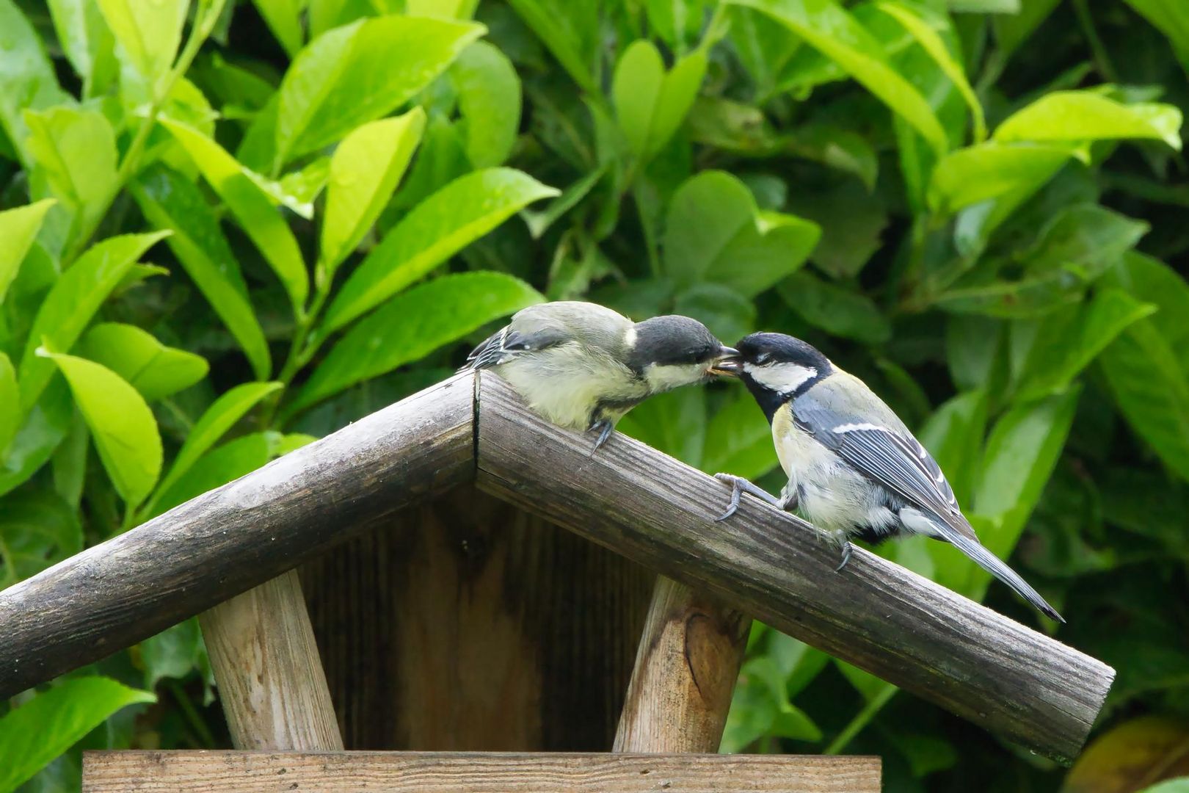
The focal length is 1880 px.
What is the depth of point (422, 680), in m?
0.76
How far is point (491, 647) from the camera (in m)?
0.77
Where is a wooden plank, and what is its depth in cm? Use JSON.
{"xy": [795, 579], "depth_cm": 63.1}
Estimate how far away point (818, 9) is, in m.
0.79
